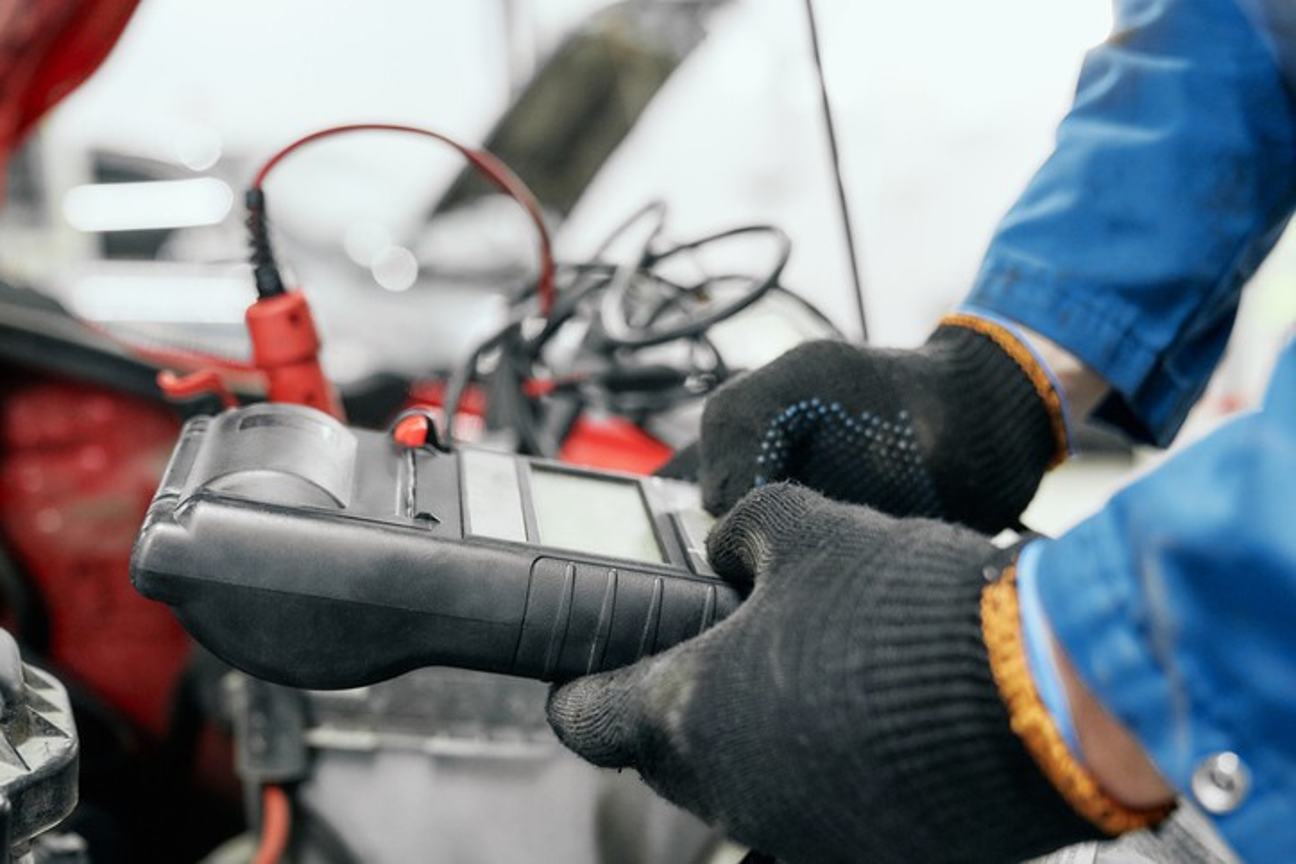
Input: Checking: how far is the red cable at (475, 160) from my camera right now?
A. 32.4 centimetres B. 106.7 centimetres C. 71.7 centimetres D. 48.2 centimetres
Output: C
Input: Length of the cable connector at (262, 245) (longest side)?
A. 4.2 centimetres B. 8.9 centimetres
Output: A
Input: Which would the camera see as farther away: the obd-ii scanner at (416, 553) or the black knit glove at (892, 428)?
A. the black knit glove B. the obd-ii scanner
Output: A
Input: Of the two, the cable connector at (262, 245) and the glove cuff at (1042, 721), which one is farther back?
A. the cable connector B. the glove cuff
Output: A
